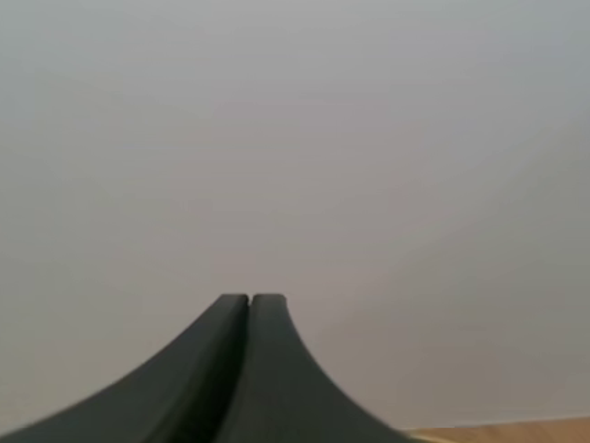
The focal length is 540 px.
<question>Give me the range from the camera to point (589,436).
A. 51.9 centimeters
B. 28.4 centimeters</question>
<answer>A.</answer>
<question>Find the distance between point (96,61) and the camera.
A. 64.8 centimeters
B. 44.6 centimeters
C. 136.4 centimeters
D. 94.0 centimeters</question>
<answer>B.</answer>
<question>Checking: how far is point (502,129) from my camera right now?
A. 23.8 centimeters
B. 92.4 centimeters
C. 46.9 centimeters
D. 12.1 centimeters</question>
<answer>C.</answer>
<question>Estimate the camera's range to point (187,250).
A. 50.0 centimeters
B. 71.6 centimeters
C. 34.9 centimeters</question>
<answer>A.</answer>
